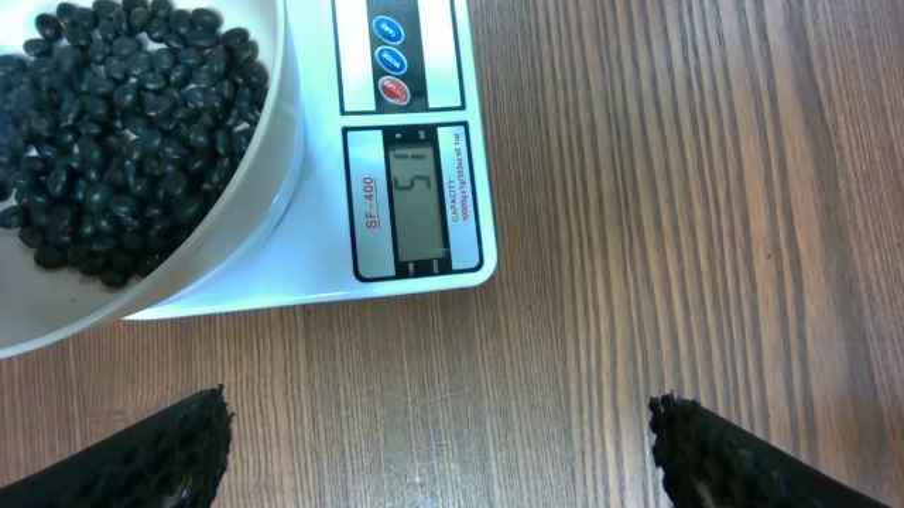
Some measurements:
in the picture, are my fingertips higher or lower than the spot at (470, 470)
Higher.
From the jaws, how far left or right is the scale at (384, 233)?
Left: 0.029 metres.
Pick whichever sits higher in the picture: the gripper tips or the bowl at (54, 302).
The bowl at (54, 302).
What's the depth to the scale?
0.198 metres.
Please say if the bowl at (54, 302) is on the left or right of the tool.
Left.
